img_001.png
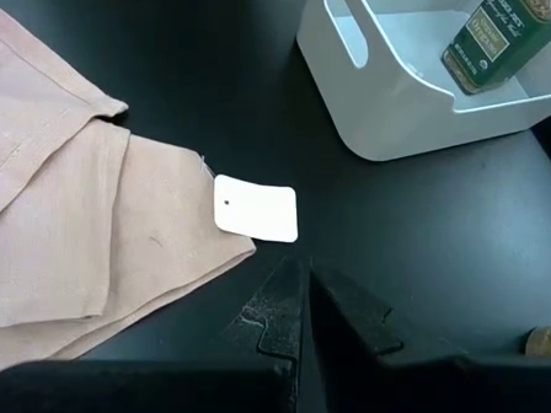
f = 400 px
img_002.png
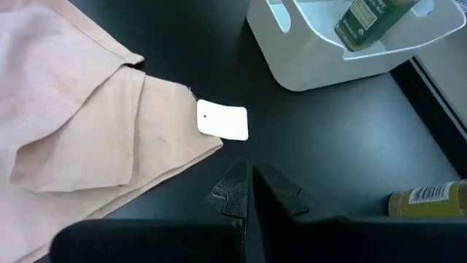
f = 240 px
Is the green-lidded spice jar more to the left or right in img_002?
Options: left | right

right

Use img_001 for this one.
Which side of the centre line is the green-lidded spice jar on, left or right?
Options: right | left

right

